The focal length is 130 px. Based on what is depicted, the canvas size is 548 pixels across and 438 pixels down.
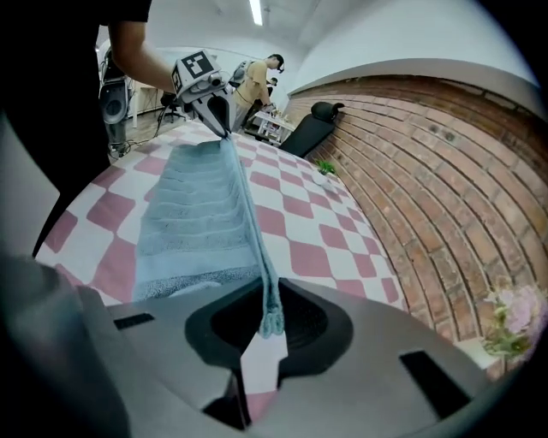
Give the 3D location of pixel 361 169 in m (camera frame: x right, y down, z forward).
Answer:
(0.422, -0.227, 0.540)

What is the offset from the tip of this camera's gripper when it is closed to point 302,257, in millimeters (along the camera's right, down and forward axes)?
(56, 18, 112)

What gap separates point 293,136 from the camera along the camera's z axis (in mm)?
1025

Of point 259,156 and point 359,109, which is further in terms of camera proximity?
point 359,109

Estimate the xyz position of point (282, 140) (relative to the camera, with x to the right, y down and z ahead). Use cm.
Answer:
(10.9, -102.0, 159.3)

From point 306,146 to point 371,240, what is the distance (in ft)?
2.397

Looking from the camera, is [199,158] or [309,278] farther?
[199,158]

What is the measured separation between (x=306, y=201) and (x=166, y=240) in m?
0.321

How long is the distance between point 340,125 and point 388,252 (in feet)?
2.886

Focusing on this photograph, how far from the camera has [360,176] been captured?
0.540 metres

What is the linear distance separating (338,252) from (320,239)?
0.052 metres

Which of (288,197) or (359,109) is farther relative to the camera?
(359,109)

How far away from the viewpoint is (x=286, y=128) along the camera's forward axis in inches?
58.72

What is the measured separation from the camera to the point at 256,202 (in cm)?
26.6

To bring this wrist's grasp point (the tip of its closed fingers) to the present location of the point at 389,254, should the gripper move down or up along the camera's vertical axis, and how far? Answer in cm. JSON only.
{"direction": "down", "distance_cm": 7.7}

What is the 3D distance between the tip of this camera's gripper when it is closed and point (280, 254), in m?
0.100

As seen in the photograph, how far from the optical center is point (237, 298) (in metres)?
0.069

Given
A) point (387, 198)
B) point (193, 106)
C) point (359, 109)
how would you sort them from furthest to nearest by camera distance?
point (359, 109)
point (387, 198)
point (193, 106)

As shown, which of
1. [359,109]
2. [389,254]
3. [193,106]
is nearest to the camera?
[193,106]

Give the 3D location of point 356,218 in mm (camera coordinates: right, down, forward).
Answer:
(295, 8, 422)

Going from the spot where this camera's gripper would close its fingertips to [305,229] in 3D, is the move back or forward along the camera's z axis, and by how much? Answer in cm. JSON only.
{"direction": "forward", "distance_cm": 16.3}

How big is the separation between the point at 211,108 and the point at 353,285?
1.538ft

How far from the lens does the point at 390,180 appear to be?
1.296ft

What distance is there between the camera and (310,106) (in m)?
1.389

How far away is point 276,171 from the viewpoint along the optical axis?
1.315ft

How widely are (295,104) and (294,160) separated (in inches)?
103.14

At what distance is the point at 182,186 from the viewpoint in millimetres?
191
